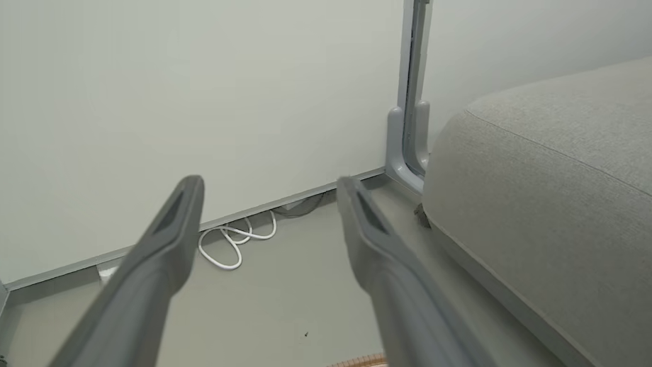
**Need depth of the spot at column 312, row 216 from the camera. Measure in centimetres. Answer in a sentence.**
That's 91.0 centimeters.

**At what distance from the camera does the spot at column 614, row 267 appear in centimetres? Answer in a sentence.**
I'd estimate 41.2 centimeters.

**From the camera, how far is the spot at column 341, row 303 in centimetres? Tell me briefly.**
Looks like 69.1 centimeters.

